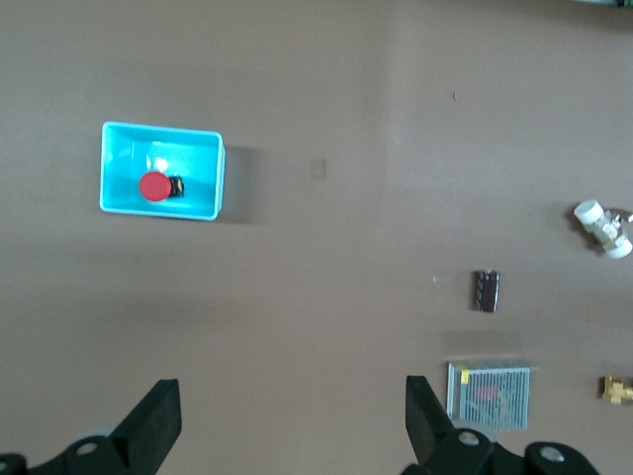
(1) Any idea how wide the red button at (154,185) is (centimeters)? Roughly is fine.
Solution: Looks like 4 centimeters.
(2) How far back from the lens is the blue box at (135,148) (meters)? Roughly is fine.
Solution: Close to 0.54 meters.
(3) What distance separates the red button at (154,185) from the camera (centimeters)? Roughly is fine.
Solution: That's 47 centimeters.
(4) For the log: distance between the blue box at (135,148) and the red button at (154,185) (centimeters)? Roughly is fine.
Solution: ~11 centimeters
